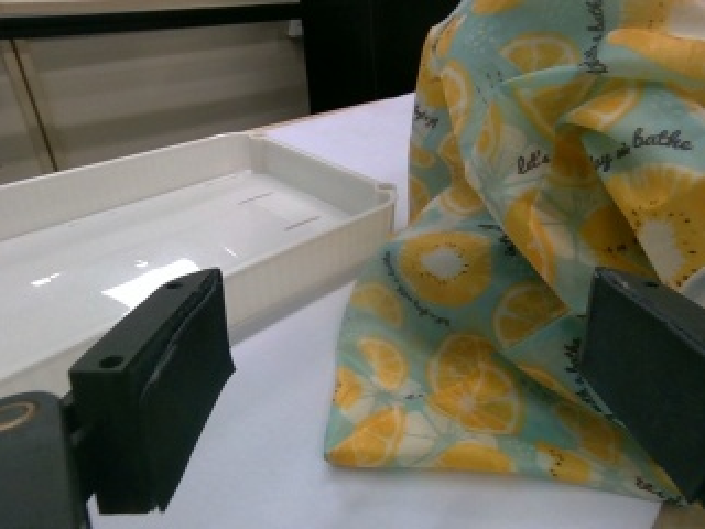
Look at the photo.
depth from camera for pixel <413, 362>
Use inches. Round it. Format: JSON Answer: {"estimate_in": 9}
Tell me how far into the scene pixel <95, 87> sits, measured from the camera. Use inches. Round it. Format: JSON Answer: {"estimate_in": 57}
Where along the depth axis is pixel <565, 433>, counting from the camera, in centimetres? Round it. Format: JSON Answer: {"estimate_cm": 20}
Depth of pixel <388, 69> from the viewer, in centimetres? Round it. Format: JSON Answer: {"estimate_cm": 161}
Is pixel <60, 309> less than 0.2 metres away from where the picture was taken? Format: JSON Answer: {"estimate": false}
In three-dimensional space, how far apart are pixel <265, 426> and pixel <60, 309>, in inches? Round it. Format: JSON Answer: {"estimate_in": 6}
